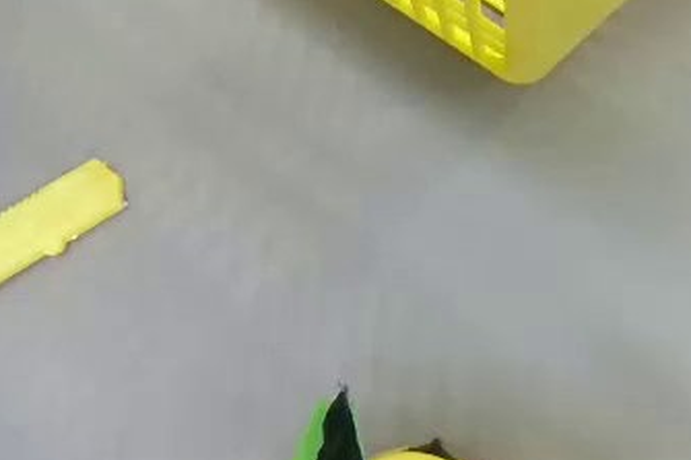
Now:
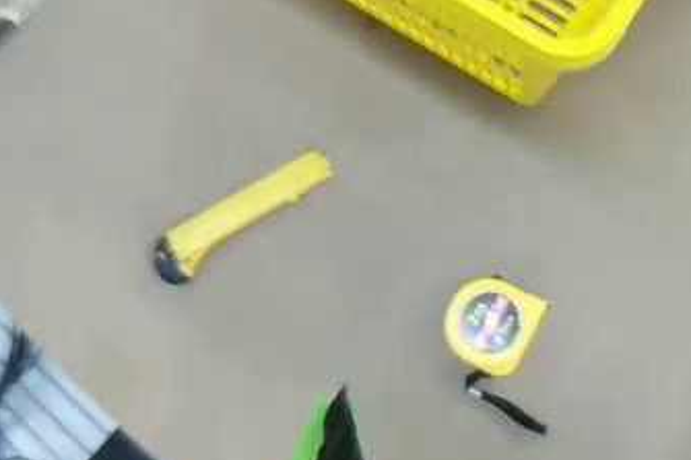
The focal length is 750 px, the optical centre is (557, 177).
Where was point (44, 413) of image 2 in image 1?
out of view
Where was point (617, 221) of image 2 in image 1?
[685, 333]
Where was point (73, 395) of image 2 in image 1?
out of view
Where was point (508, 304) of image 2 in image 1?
out of view
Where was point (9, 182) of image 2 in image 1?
out of view
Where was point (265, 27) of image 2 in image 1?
out of view
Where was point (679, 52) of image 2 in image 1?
out of view
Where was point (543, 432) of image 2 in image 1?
out of view
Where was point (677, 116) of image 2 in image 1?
out of view
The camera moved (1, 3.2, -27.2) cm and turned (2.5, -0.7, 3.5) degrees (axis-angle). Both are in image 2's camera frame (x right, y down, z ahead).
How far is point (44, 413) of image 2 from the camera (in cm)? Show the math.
Match in image 1: out of view, so can't triangulate
Estimated depth ≈ 57.3 cm
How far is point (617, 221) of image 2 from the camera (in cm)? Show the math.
Match in image 1: (685, 333)
Lens distortion: small
Without the rotation = (685, 333) rotated by (-2.5, 0.7, -3.5) degrees = (706, 359)
Shift in y = 359 − 221 = 138 px
Pixels from centre = 359 − 177 = 182 px
Depth = (focal length × move down − pixels from centre × move ahead) / shift = (750 × 3.2 − 182 × (-27.2)) / 138 = (2400 − (-4950.4)) / 138 = 7350.4 / 138 = 53.3 cm
